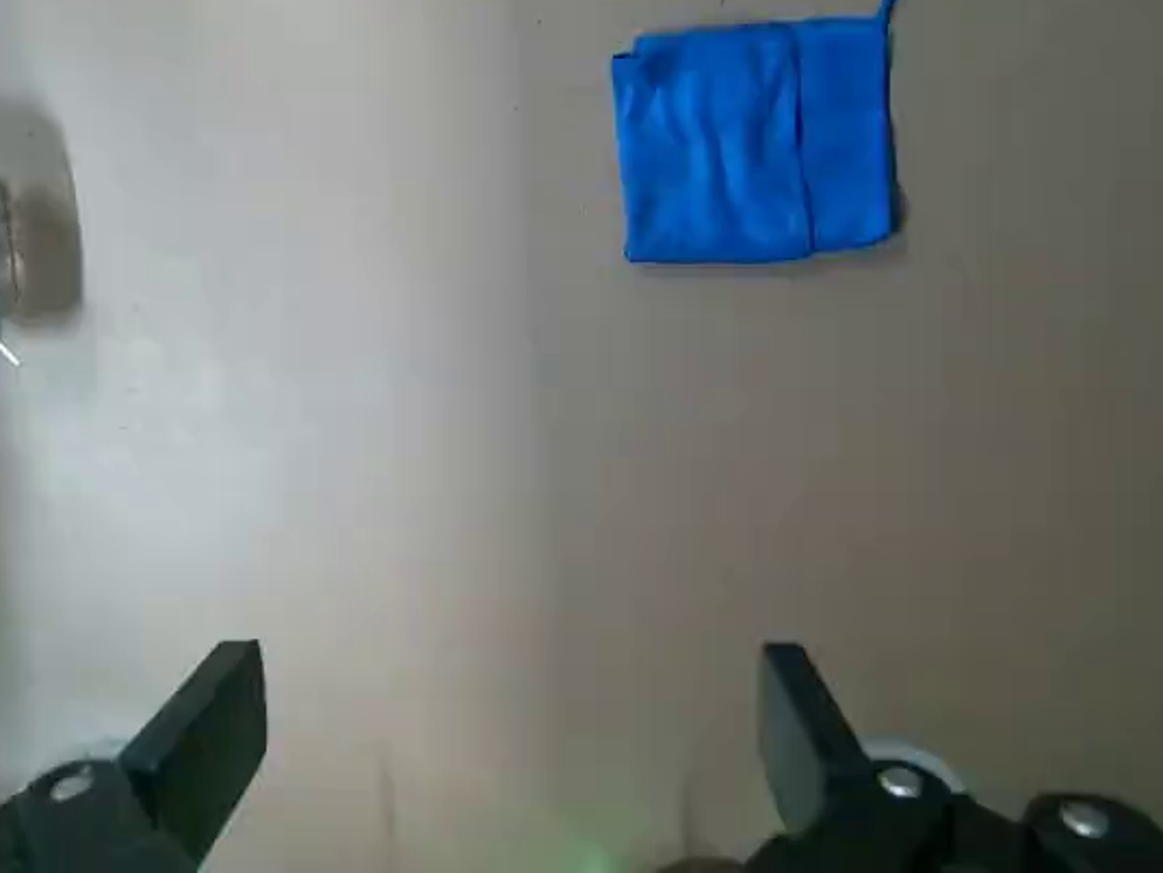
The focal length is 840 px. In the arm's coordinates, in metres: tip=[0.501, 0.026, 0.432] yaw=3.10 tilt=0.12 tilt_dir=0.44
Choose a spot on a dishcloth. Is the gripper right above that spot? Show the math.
Dishcloth: pixel (759, 139)
Where the gripper would land: (620, 330)
Offset right in the image ≈ 0.088 m
Offset up in the image ≈ 0.125 m
Image right, in the arm's axes = (cos(yaw), sin(yaw)) = (cos(3.10), sin(3.10)) = (-0.999, 0.042)
Image up, in the arm's axes = (-sin(yaw), cos(yaw)) = (-0.042, -0.999)
Move = offset right * image right + offset up * image up = 0.088 * (-0.999, 0.042) + 0.125 * (-0.042, -0.999) = (-0.093, -0.121) m
Target = tip + move = (0.501, 0.026) + (-0.093, -0.121) = (0.408, -0.095) m
Length of the move = sqrt((-0.093)^2 + (-0.121)^2) = 0.153 m
Lined up (within 0.02 m)? 0.153 >= 0.02, so no
